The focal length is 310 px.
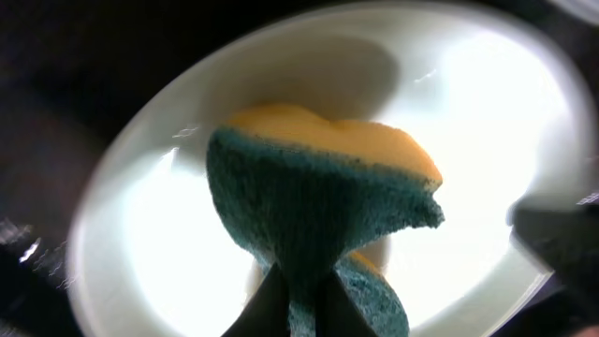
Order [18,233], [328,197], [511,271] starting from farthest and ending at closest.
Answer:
1. [511,271]
2. [18,233]
3. [328,197]

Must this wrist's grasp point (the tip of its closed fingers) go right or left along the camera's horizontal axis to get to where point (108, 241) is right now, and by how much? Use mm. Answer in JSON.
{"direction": "left", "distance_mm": 64}

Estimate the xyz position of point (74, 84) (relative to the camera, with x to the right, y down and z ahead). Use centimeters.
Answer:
(-6.4, -2.4, 8.5)

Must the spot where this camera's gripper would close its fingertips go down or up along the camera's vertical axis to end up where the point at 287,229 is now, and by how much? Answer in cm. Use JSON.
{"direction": "up", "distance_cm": 1.9}

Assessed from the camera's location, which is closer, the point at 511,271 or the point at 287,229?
the point at 287,229

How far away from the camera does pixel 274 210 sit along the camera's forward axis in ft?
0.246

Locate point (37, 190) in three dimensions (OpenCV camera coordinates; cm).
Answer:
(-8.4, 0.7, 9.6)

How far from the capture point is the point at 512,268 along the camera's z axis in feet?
0.532

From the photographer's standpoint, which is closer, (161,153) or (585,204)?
(161,153)

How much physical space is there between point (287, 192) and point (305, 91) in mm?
35

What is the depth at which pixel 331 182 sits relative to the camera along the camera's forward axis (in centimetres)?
7.3

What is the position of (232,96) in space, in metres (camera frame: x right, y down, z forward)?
(-0.020, -0.021, 0.088)

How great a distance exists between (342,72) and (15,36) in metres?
0.087

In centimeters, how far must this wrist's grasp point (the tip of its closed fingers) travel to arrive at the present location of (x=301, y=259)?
2.3

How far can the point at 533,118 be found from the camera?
108 mm

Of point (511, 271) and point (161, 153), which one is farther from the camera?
point (511, 271)

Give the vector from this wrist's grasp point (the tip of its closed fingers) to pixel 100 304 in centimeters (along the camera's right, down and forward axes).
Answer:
(-7.3, 1.6, 1.6)

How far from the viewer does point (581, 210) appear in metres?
0.118

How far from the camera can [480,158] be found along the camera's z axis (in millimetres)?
113

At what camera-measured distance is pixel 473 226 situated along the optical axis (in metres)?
0.132

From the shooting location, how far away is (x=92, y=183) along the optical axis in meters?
0.097

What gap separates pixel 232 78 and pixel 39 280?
105mm

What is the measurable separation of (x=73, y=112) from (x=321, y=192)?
0.077 metres

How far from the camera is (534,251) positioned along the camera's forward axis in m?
0.127

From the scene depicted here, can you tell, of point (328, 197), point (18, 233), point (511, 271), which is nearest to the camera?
point (328, 197)

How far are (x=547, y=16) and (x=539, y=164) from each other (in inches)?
2.21

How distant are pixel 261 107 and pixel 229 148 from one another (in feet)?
0.067
